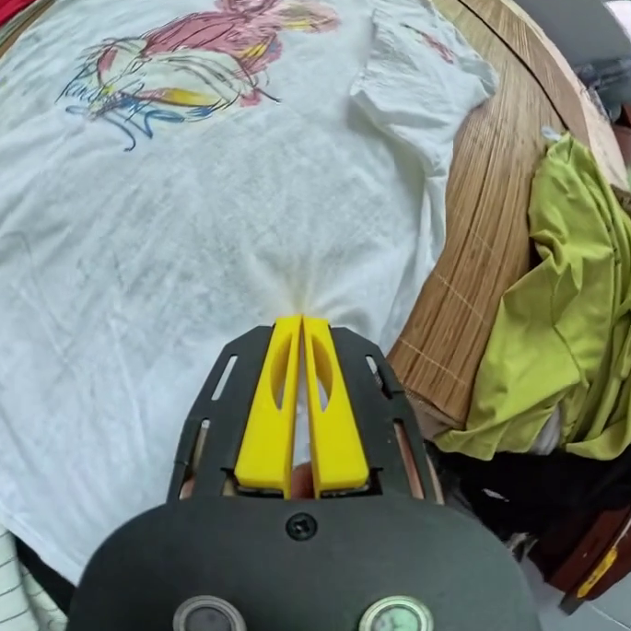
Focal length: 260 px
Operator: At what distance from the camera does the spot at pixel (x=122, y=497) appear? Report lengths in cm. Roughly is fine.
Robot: 13 cm.
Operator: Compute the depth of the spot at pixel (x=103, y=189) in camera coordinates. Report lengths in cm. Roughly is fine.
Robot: 13 cm.
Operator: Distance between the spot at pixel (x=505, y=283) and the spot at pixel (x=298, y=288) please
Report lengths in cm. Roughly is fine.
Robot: 25 cm.
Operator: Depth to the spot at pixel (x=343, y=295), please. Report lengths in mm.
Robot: 185 mm.
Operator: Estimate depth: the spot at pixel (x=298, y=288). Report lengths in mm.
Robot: 180 mm.
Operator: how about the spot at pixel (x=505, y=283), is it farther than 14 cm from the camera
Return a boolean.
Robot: True
